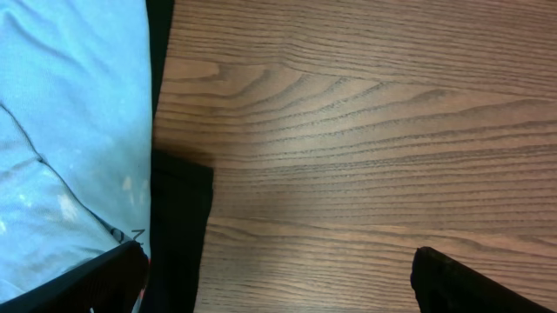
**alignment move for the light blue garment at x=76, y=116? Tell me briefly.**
I'd say 15cm left and 1cm up.

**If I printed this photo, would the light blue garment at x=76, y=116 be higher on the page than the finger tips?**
Yes.

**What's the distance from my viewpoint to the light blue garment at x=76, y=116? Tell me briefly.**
That's 20cm.

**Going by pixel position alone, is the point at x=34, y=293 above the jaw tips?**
No.

